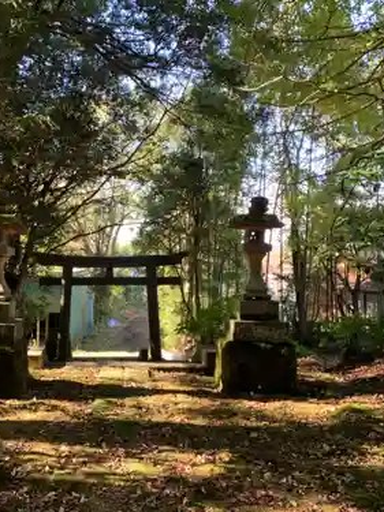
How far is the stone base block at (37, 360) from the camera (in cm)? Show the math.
Opposite edges: (27, 363), (49, 363)
Physical size ≈ 33.5 cm
Apparent size = 49 - 27 = 22 px
Focal length ≈ 570 px
Distance = focal length · physical size / apparent size = 570 · 33.5 / 22 = 868.0 cm
